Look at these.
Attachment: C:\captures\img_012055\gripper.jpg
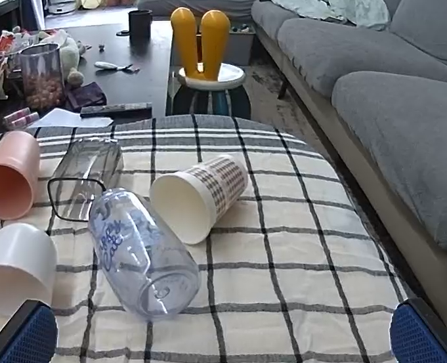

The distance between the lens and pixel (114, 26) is 1.59 meters.
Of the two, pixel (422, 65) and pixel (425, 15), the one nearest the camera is pixel (422, 65).
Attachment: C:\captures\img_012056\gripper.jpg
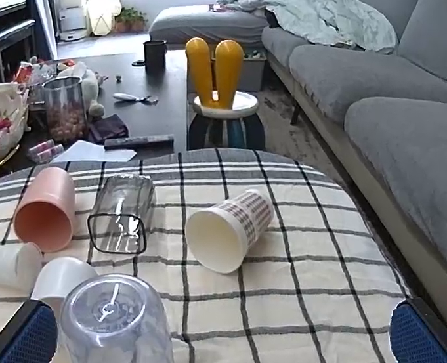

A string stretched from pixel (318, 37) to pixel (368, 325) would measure 1.74 meters.
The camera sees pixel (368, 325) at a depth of 0.36 meters.
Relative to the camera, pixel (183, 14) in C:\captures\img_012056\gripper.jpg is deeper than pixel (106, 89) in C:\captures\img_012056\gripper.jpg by 1.30 meters.
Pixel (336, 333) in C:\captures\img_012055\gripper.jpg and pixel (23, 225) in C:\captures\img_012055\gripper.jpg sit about 0.28 meters from each other.
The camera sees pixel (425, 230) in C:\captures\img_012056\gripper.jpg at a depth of 0.79 meters.
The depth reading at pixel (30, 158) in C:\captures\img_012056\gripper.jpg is 0.84 meters.
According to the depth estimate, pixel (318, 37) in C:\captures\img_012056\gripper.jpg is 1.85 meters from the camera.
